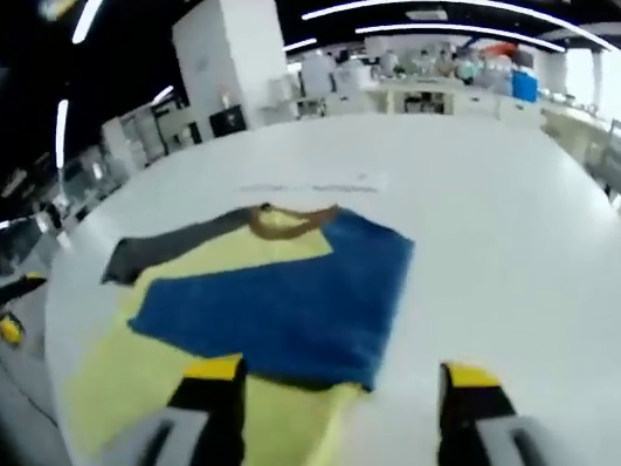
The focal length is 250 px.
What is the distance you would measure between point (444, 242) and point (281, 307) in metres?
0.176

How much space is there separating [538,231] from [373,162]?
0.312m

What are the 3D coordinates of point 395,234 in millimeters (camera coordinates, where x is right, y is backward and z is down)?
(89, -247, 1)

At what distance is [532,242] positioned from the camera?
0.189 m

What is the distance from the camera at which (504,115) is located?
1.398 m

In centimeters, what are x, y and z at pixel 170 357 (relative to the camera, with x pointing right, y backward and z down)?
(-14.2, -19.1, 11.8)

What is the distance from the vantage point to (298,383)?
15.1 cm

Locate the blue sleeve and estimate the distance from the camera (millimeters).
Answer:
(287, 297), 220 millimeters

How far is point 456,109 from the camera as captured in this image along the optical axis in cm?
161.3

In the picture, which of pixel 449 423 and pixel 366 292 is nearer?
pixel 449 423

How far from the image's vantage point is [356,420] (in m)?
0.121

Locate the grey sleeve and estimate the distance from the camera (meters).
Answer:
(158, 248), 0.376 meters

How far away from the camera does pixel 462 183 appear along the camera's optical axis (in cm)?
31.6

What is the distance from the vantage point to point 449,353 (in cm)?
13.9

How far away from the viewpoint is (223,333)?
0.663 feet

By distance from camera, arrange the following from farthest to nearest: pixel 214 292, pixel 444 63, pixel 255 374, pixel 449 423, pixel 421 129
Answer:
pixel 444 63
pixel 421 129
pixel 214 292
pixel 255 374
pixel 449 423

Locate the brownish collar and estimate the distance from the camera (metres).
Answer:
[287,219], 0.328 metres

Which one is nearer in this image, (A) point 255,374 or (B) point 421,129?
(A) point 255,374

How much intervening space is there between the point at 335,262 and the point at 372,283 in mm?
48

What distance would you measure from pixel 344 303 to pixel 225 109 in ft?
8.709
